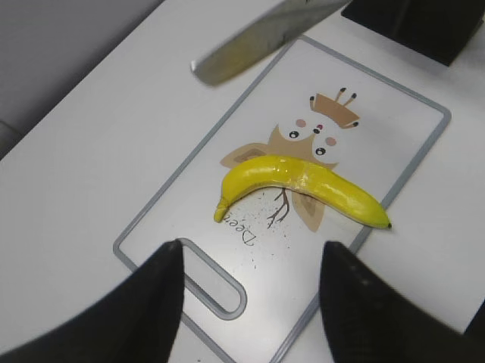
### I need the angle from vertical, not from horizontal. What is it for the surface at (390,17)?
About 37 deg.

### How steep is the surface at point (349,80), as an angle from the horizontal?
About 1 deg.

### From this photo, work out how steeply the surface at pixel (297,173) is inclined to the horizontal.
About 12 deg.

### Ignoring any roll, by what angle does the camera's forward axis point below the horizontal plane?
About 69 deg.

